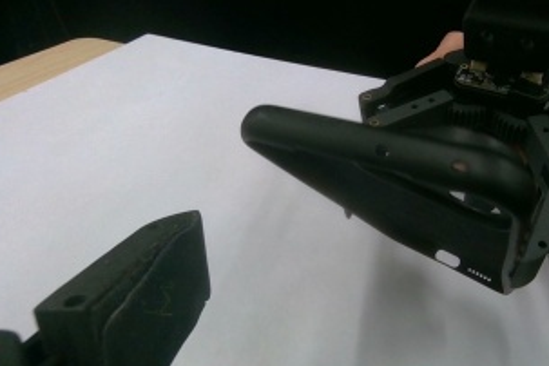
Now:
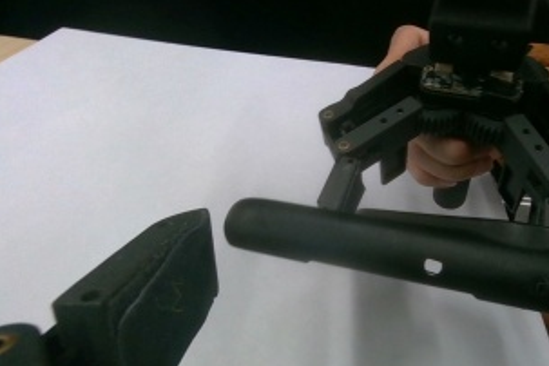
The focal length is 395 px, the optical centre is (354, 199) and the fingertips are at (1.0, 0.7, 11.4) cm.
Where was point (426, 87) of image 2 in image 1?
[459, 82]
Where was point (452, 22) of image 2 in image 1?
[484, 20]
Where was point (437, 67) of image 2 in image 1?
[472, 65]
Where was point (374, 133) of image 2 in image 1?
[403, 115]
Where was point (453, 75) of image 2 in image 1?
[486, 73]
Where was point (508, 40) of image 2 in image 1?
[534, 40]
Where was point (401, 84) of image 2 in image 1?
[438, 79]
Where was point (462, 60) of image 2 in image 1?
[494, 58]
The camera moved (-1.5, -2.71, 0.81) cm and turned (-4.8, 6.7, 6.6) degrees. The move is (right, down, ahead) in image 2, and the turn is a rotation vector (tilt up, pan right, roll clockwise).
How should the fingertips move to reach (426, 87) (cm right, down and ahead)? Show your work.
In image 1: (459, 82)
Lens distortion: small
Without the rotation = (459, 82) rotated by (4.8, -6.7, -6.6) degrees = (397, 39)
Disparity in y = 39 - 87 = -48 px
Pixels from centre = 39 - 199 = -160 px
Depth = (focal length · move down - pixels from centre · move ahead) / disparity = (395 · (-2.71) - (-160) · 0.81) / (-48) = (-1070.45 - (-129.6)) / (-48) = -940.85 / (-48) = 19.6 cm
Right of the camera = (x - centre x) · depth / focal length = (426 - 354) · 19.6 / 395 = 3.6 cm
Down from the camera = (y - centre y) · depth / focal length = (87 - 199) · 19.6 / 395 = -5.6 cm
From the fingertips = (right, down, depth) - fingertips = (3.6, -5.6, 19.6) - (1.0, 0.7, 11.4) = (2.6, -6.3, 8.2) cm
Between the fingers? no
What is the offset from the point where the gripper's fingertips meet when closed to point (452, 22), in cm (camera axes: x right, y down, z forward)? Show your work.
In image 1: (484, 20)
Lens distortion: small
Without the rotation = (484, 20) rotated by (4.8, -6.7, -6.6) degrees = (416, -27)
Disparity in y = -27 - 22 = -49 px
Pixels from centre = -27 - 199 = -226 px
Depth = (focal length · move down - pixels from centre · move ahead) / disparity = (395 · (-2.71) - (-226) · 0.81) / (-49) = (-1070.45 - (-183.06)) / (-49) = -887.39 / (-49) = 18.1 cm
Right of the camera = (x - centre x) · depth / focal length = (452 - 354) · 18.1 / 395 = 4.5 cm
Down from the camera = (y - centre y) · depth / focal length = (22 - 199) · 18.1 / 395 = -8.1 cm
From the fingertips = (right, down, depth) - fingertips = (4.5, -8.1, 18.1) - (1.0, 0.7, 11.4) = (3.5, -8.8, 6.7) cm
Between the fingers? no
